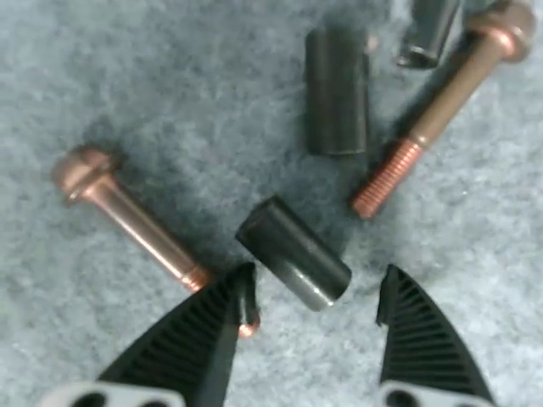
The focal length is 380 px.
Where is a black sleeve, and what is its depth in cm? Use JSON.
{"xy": [293, 251], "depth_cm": 10.7}
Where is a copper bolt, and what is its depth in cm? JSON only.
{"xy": [128, 215], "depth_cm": 10.6}
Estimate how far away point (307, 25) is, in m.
0.112
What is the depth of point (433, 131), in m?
0.111
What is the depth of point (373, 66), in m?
0.116
